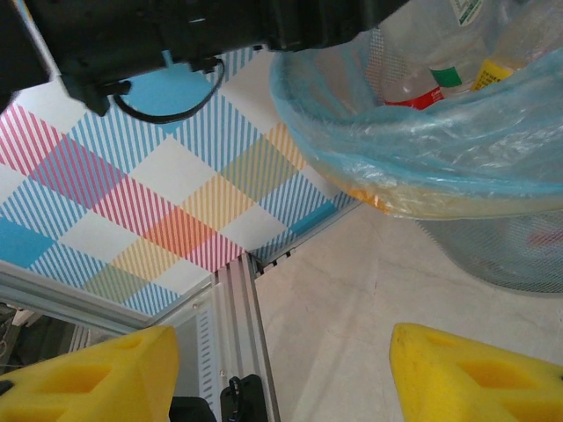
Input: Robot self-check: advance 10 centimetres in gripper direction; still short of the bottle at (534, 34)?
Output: Yes
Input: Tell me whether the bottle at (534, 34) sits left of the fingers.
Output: No
